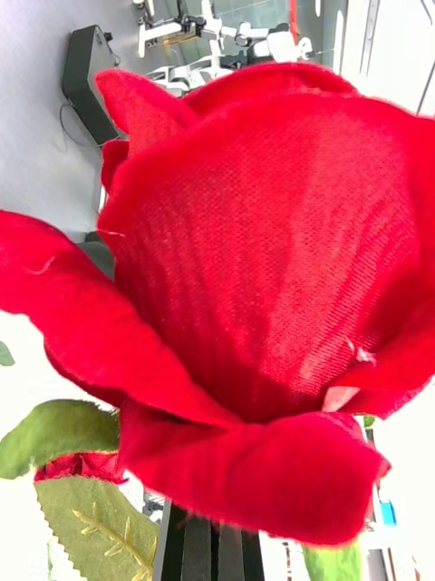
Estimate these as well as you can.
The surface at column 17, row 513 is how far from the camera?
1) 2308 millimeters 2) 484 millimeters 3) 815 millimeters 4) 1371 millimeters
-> 2
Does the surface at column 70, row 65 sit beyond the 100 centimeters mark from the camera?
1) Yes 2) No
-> 1
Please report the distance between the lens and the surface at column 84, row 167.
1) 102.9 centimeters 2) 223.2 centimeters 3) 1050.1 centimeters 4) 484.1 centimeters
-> 2
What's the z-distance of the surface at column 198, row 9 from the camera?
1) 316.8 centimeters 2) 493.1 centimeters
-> 1
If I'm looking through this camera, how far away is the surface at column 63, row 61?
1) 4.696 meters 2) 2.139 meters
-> 2
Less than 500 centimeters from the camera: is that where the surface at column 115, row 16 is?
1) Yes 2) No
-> 1
